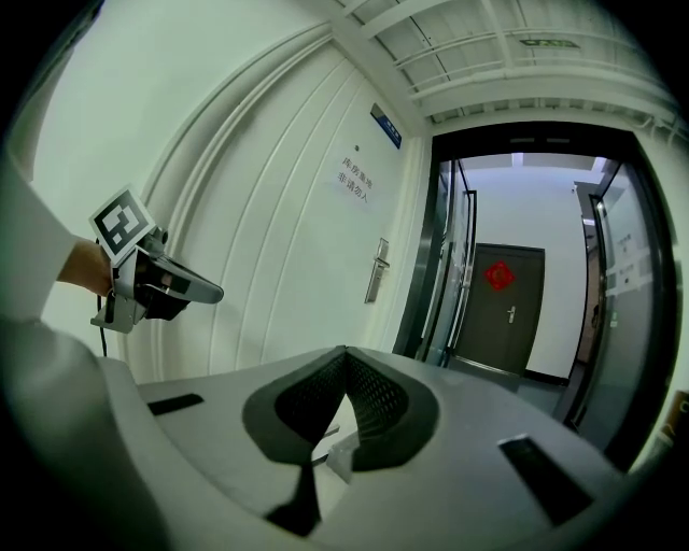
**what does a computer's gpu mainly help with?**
rendering graphics

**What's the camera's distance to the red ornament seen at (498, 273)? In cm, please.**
250.9

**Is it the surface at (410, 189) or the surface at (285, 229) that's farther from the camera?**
surface at (410, 189)

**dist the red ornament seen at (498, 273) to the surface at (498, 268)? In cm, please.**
10.9

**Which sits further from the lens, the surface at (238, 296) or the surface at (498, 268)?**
surface at (498, 268)

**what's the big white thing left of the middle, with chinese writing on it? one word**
door

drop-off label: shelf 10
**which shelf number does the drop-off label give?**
shelf 10

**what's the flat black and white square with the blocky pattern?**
a fiducial marker tag

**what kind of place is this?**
it looks like an indoor hallway with white walls.

